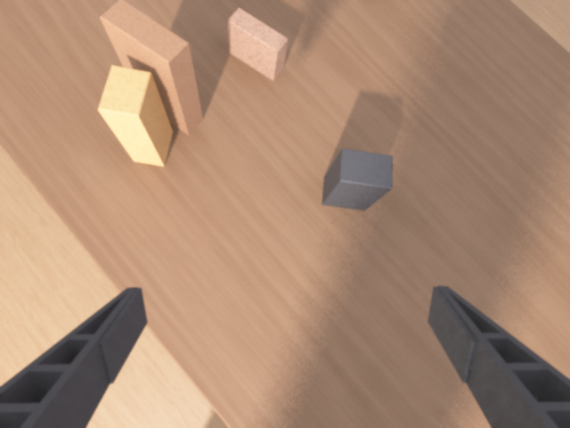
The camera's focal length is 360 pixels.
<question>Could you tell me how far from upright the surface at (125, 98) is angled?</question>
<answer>around 90 degrees</answer>
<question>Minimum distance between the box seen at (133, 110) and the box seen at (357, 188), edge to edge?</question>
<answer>around 143 mm</answer>
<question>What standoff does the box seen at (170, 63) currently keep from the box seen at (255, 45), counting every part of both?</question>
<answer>around 75 mm</answer>
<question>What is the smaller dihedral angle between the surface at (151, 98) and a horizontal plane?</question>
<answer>around 90 degrees</answer>
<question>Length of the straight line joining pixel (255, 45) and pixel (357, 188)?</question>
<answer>around 163 mm</answer>
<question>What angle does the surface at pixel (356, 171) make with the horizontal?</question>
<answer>around 0 degrees</answer>
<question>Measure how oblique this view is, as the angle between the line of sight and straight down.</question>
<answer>around 17 degrees</answer>
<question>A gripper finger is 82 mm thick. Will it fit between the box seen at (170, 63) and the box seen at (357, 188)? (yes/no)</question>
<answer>yes</answer>
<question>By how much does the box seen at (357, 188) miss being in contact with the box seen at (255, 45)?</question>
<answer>around 110 mm</answer>
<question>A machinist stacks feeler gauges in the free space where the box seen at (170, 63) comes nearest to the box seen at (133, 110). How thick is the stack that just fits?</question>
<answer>around 5 mm</answer>
